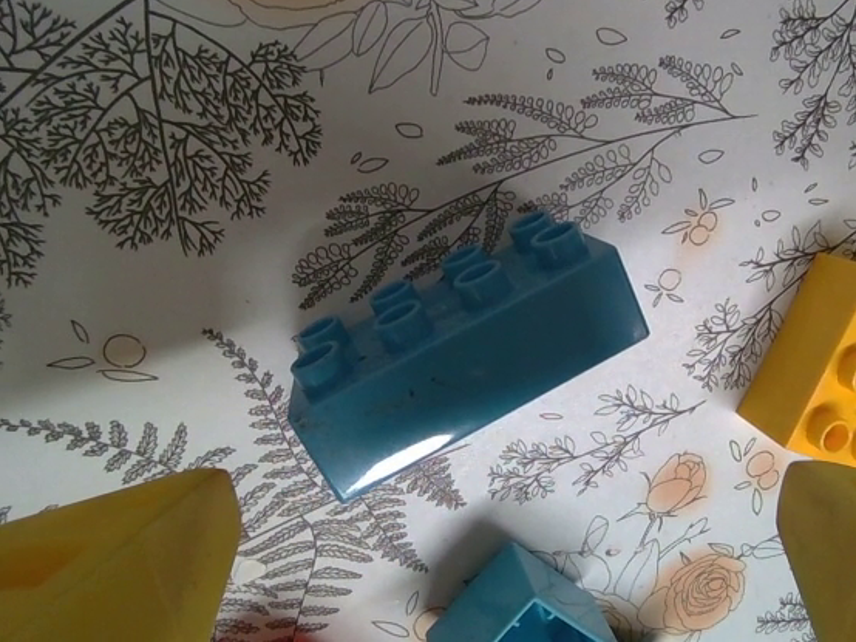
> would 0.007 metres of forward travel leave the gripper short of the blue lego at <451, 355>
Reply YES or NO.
YES
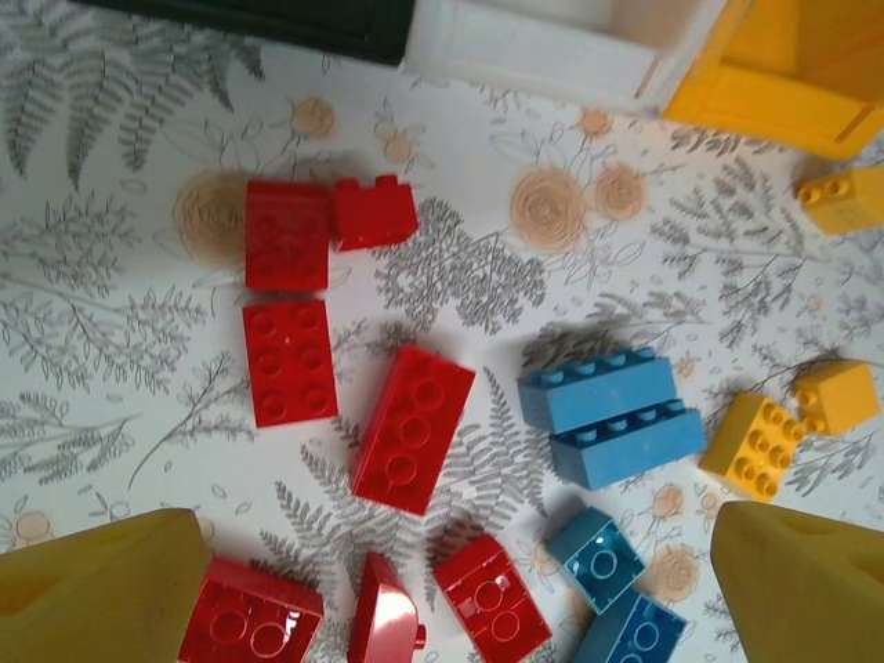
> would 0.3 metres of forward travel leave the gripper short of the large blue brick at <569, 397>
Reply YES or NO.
NO
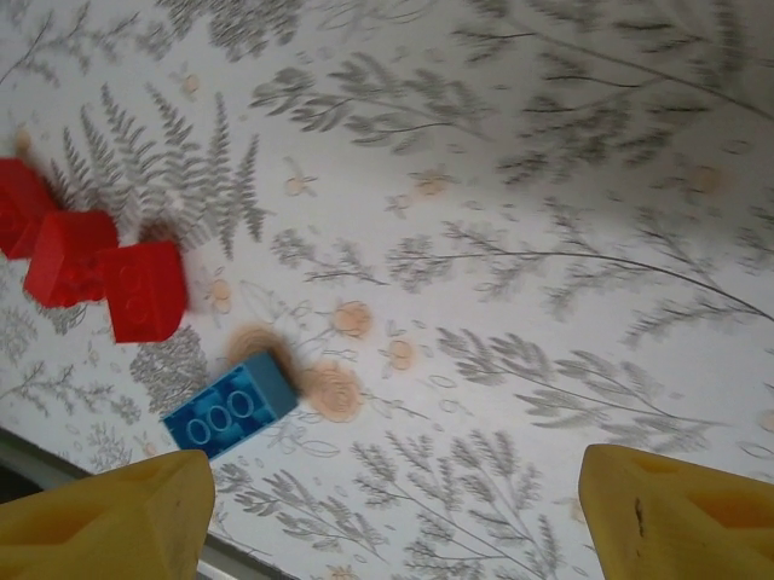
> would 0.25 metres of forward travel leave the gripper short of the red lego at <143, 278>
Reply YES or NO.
NO
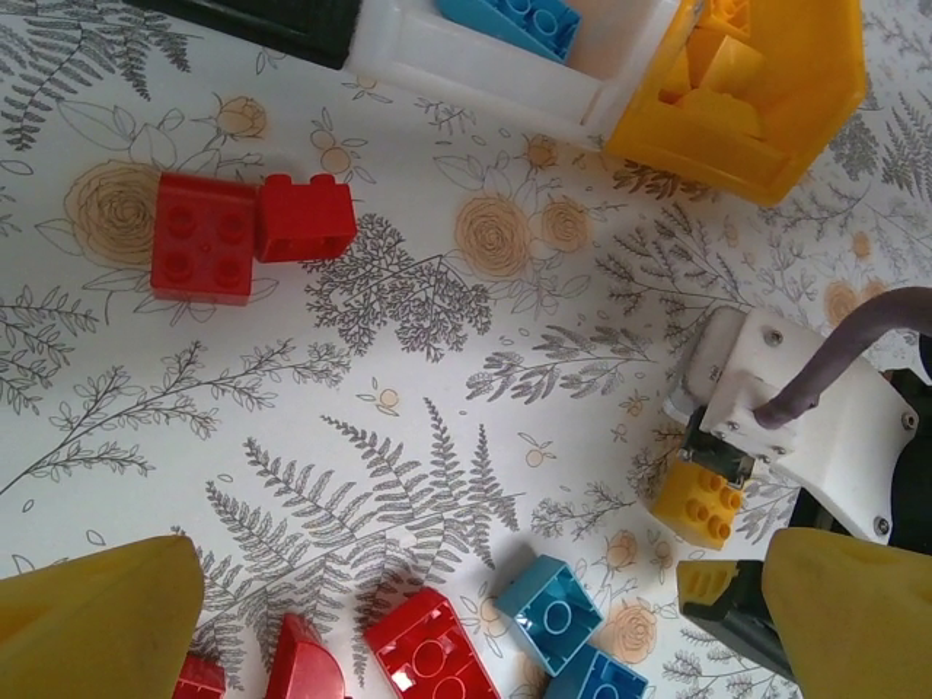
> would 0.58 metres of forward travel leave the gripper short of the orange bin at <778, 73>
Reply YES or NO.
NO
